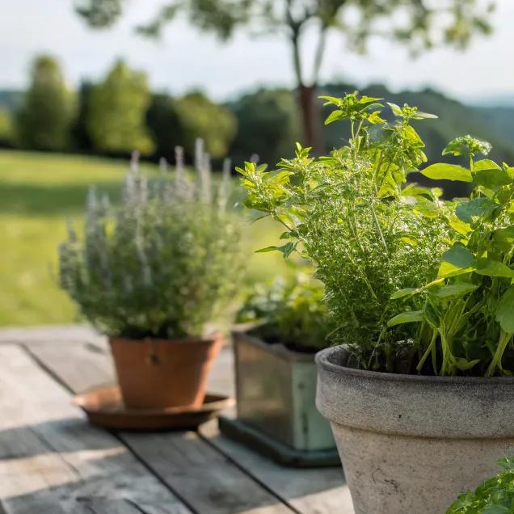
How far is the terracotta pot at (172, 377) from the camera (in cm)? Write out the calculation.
Edge pixels: (108, 343), (221, 343)
Actual size ≈ 26.0 cm
Size in the image = 221 - 108 = 113 px
Focal length ≈ 1080 px
Depth = focal length * actual size / size in the image = 1080 * 26.0 / 113 = 248.5 cm
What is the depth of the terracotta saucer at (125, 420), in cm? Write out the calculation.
Edge pixels: (76, 400), (225, 412)
Actual size ≈ 34.6 cm
Size in the image = sqrt((225 - 76)^2 + (412 - 400)^2) = 149 px
Depth = focal length * actual size / size in the image = 1080 * 34.6 / 149 = 250.8 cm
